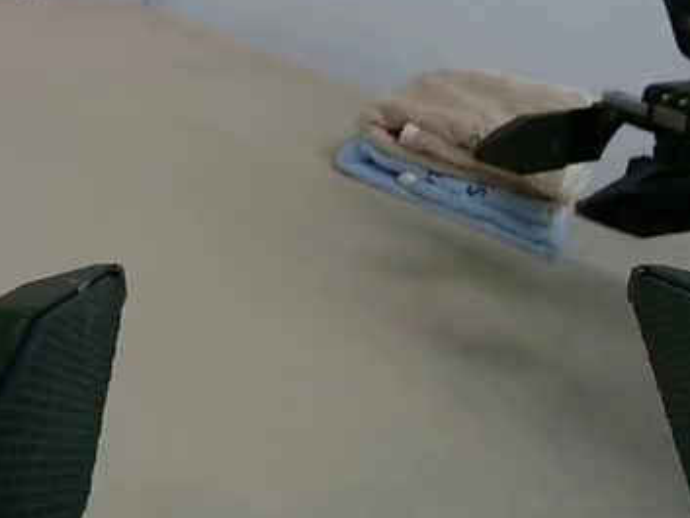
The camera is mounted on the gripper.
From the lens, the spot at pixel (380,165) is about fifty-four centimetres away.
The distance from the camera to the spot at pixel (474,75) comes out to fifty-seven centimetres.
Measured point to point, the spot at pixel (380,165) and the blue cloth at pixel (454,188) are six centimetres apart.
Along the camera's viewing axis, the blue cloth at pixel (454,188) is fifty-two centimetres out.
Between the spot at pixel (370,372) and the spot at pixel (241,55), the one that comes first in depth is the spot at pixel (370,372).
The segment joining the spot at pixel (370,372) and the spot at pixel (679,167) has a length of sixteen centimetres.
